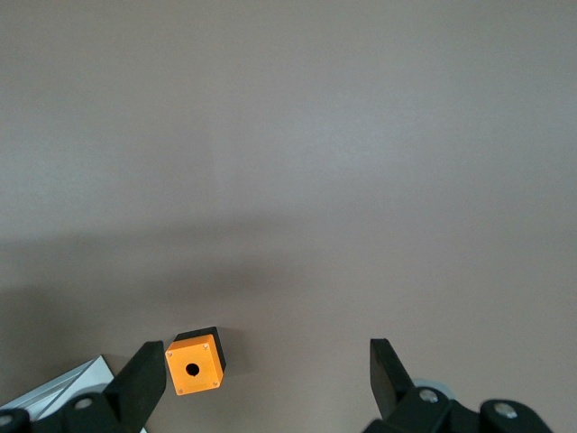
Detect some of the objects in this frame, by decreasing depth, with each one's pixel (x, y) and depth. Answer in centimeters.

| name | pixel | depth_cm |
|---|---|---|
| white metal object | [94, 375] | 57.1 |
| orange black box | [196, 360] | 55.3 |

